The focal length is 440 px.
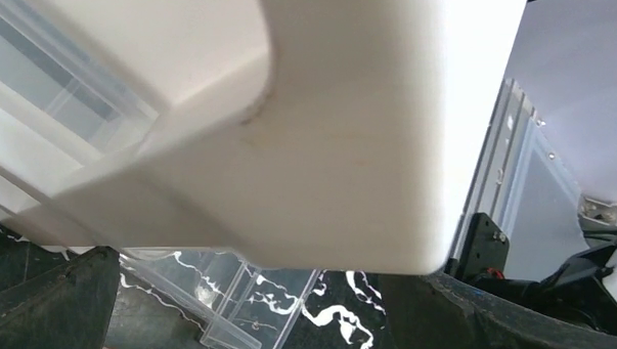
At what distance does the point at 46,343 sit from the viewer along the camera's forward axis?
9.0cm

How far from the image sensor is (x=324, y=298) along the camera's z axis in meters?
0.347

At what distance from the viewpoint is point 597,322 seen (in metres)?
0.372

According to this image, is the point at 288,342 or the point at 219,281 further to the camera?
the point at 288,342

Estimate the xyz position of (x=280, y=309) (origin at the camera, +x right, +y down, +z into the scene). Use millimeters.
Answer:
(-21, 98, 317)

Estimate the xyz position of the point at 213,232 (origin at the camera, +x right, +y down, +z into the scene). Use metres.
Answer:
(-0.022, 0.013, 0.100)

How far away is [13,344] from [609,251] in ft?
1.442

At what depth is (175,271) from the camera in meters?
0.267

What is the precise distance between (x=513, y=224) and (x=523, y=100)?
0.545 feet

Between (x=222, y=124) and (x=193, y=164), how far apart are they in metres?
0.016

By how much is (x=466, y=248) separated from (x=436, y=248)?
17.55 inches

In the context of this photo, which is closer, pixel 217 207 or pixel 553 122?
pixel 217 207

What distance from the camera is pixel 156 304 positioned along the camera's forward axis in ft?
0.837

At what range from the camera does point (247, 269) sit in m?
0.302

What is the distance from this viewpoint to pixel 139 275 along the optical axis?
0.823 feet

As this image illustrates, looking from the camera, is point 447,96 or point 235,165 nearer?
point 447,96

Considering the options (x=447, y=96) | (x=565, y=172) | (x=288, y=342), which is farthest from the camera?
(x=565, y=172)

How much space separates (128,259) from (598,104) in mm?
582

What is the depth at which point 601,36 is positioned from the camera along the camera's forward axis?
0.513m

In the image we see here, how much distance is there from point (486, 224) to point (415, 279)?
42.5 centimetres

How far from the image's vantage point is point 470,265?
48.2cm

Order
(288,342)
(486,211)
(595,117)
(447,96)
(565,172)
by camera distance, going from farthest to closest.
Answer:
(565,172)
(595,117)
(486,211)
(288,342)
(447,96)

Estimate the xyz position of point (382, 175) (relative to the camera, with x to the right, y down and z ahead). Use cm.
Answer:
(1.0, 0.0, 6.3)
